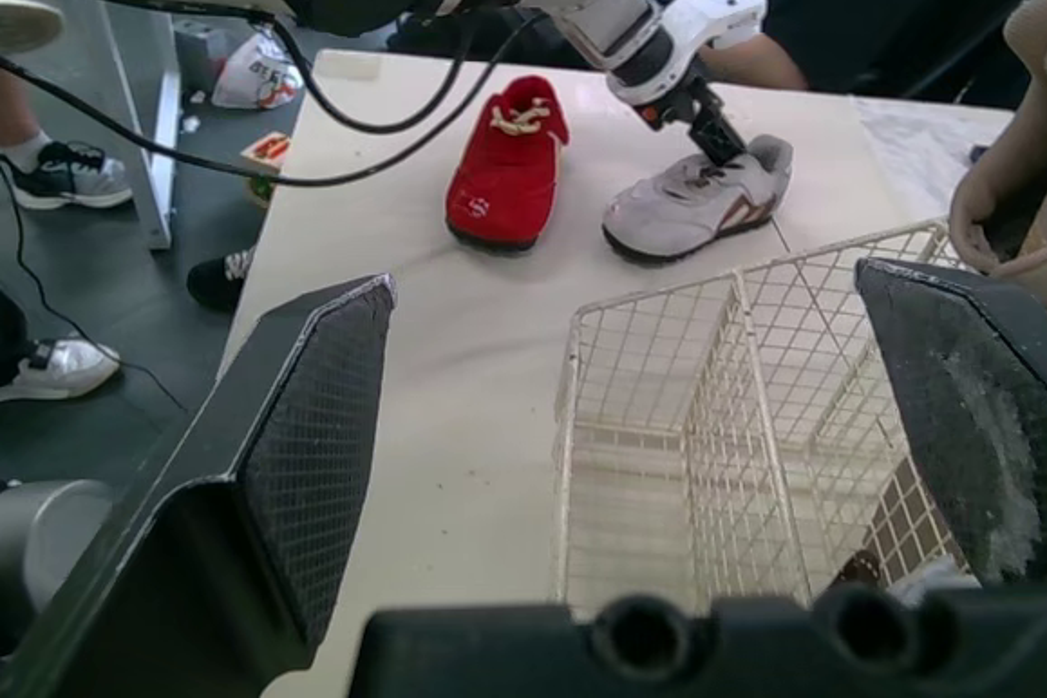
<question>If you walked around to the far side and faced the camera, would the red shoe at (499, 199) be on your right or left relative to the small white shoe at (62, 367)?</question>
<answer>Left</answer>
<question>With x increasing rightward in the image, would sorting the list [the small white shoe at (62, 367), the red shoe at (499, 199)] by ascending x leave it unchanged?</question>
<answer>Yes</answer>
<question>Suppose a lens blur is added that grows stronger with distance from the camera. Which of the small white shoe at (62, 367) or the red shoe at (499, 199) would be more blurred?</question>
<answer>The small white shoe</answer>
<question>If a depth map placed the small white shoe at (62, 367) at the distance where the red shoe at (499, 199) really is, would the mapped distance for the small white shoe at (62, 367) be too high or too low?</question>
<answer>Too low</answer>
